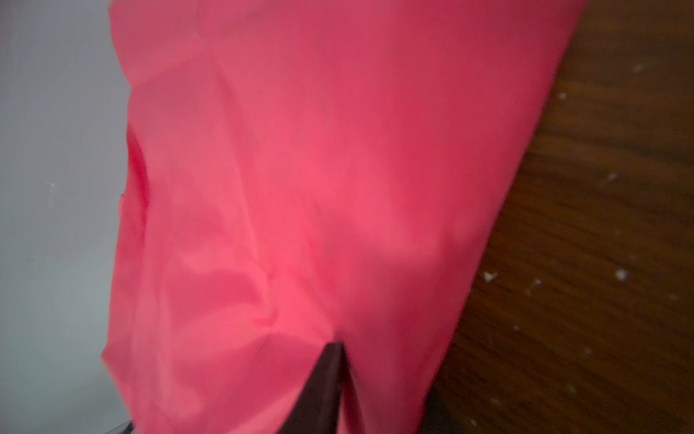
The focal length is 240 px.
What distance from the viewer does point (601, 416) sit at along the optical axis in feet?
0.21

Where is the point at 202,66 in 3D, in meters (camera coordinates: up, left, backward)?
(0.063, 0.067, -0.107)

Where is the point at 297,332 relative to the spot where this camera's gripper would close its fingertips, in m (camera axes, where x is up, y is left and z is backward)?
(0.005, 0.029, -0.011)

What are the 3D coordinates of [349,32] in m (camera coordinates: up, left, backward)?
(0.051, 0.001, -0.071)

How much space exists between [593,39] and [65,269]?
491 millimetres

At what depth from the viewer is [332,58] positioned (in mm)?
75

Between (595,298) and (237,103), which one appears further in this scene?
(237,103)

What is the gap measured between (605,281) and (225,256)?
0.453 ft

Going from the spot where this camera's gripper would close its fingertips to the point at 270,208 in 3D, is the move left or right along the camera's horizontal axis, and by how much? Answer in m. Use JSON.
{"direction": "left", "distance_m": 0.039}

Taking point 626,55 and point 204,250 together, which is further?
point 204,250

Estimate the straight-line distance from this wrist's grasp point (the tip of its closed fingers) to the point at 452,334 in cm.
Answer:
3.4

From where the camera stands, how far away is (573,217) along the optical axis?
0.06m

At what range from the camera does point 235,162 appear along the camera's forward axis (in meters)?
0.11

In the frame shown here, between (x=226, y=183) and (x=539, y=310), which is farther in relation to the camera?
(x=226, y=183)

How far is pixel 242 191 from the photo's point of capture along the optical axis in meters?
0.11

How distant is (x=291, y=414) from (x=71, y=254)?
1.337 ft

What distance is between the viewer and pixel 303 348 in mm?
104

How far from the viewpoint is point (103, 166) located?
0.29 metres

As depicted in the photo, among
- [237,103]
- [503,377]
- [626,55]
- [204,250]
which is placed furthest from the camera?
[204,250]

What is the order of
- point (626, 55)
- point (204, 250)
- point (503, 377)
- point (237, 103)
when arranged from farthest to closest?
1. point (204, 250)
2. point (237, 103)
3. point (503, 377)
4. point (626, 55)

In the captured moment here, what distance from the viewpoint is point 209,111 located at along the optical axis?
0.364 feet

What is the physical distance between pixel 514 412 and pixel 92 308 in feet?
1.61

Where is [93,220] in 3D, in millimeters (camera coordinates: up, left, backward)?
(-2, 323, -300)

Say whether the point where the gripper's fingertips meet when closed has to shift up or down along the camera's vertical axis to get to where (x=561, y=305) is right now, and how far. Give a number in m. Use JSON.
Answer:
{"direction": "up", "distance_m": 0.028}

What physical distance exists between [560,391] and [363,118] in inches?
3.67

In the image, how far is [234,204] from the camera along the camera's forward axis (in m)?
0.11

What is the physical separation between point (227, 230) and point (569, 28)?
13.6 cm
